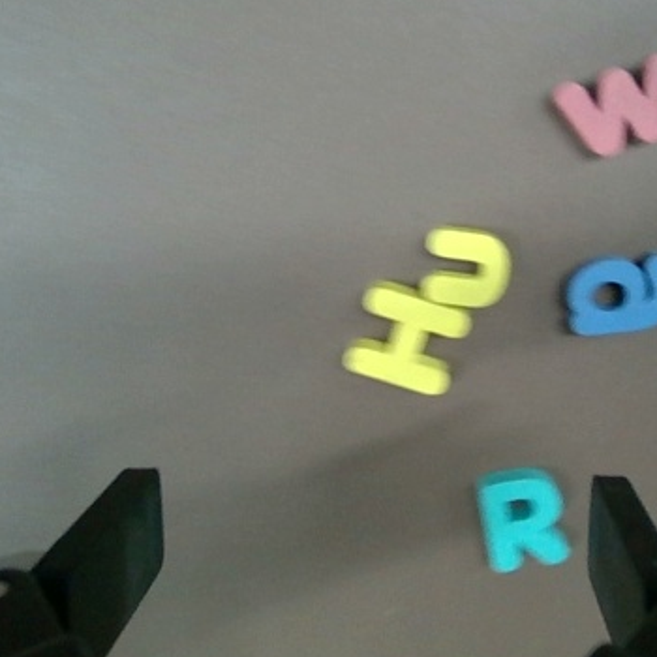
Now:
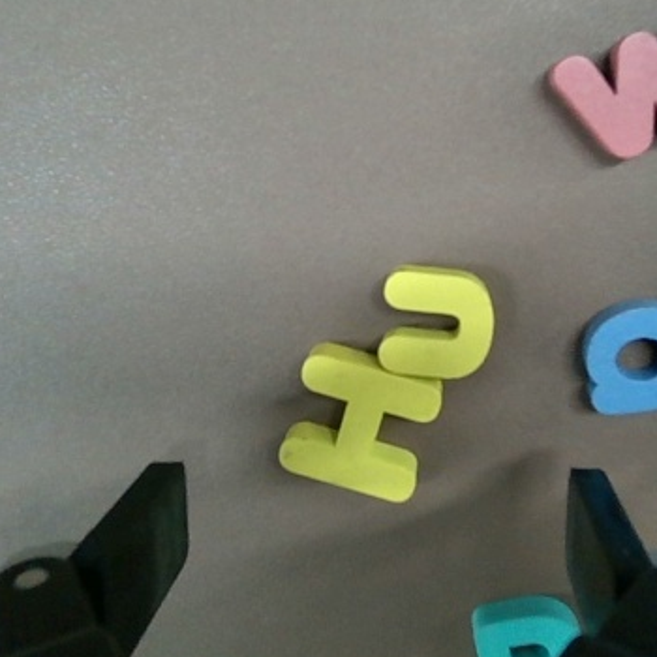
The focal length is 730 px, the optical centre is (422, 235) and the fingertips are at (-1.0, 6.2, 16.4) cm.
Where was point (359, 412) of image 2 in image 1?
[406, 329]
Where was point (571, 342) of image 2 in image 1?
[559, 284]
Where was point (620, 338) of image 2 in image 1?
[594, 282]
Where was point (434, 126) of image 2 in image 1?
[465, 126]
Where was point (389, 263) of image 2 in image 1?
[428, 223]
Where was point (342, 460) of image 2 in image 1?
[392, 365]
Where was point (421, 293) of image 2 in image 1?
[453, 245]
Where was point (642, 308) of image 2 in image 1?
[611, 261]
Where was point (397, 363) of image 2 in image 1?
[434, 295]
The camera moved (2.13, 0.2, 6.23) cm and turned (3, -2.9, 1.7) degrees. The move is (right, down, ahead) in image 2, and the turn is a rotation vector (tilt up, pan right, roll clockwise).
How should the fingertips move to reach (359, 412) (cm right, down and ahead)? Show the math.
Same point in image 1: (406, 329)
Lens distortion: small
Corrected for the turn = (406, 329) rotated by (-3, 2.9, -1.7) degrees = (446, 368)
Shift in x = 446 - 359 = 87 px
Pixels from centre = 446 - 422 = 24 px
Depth = (focal length * move right - pixels from centre * move ahead) / shift = (730 * 2.13 - 24 * 6.23) / 87 = (1554.9 - 149.52) / 87 = 1405.38 / 87 = 16.2 cm
Right of the camera = (x - centre x) * depth / focal length = (359 - 422) * 16.2 / 730 = -1.4 cm
Down from the camera = (y - centre y) * depth / focal length = (412 - 235) * 16.2 / 730 = 3.9 cm
From the fingertips = (right, down, depth) - fingertips = (-1.4, 3.9, 16.2) - (-1.0, 6.2, 16.4) = (-0.4, -2.3, -0.2) cm
If I closed now, would that point be between the fingertips? no
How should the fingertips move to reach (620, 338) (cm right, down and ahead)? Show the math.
Same point in image 1: (594, 282)
Lens distortion: small
Corrected for the turn = (594, 282) rotated by (-3, 2.9, -1.7) degrees = (636, 316)
Shift in y = 316 - 338 = -22 px
Pixels from centre = 316 - 235 = 81 px
Depth = (focal length * move down - pixels from centre * move ahead) / shift = (730 * 0.2 - 81 * 6.23) / (-22) = (146 - 504.63) / (-22) = -358.63 / (-22) = 16.3 cm
Right of the camera = (x - centre x) * depth / focal length = (620 - 422) * 16.3 / 730 = 4.4 cm
Down from the camera = (y - centre y) * depth / focal length = (338 - 235) * 16.3 / 730 = 2.3 cm
From the fingertips = (right, down, depth) - fingertips = (4.4, 2.3, 16.3) - (-1.0, 6.2, 16.4) = (5.4, -3.9, -0.1) cm
If I closed now, would that point be between the fingertips? no
